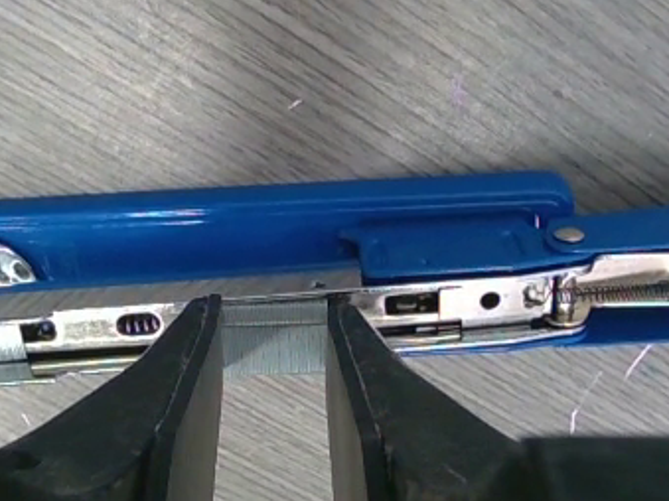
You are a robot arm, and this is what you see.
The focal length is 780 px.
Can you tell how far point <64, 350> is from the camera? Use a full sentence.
The depth of point <64, 350> is 16 centimeters.
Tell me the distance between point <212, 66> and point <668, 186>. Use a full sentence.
Going straight from point <212, 66> to point <668, 186> covers 10 centimeters.
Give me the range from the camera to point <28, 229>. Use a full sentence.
Relative to the camera, point <28, 229> sits at a depth of 17 centimeters.
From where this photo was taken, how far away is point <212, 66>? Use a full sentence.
Point <212, 66> appears at a camera distance of 16 centimeters.
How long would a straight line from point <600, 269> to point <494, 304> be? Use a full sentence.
The distance separating point <600, 269> and point <494, 304> is roughly 2 centimeters.
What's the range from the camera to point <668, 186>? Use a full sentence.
Along the camera's viewing axis, point <668, 186> is 18 centimeters out.
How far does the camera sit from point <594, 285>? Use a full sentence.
In this image, the depth of point <594, 285> is roughly 16 centimeters.
